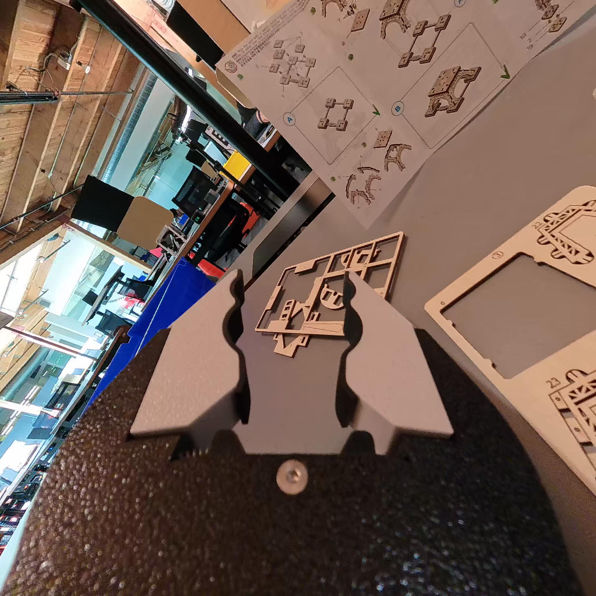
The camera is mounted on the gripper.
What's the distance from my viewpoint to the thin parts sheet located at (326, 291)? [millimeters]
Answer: approximately 241 mm
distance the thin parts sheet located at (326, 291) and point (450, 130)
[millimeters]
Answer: approximately 170 mm
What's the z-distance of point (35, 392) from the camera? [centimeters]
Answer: approximately 471.3 cm
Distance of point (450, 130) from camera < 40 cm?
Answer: yes
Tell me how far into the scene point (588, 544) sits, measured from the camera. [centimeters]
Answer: approximately 7.7 cm
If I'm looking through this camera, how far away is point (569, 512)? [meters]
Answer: approximately 0.082 m
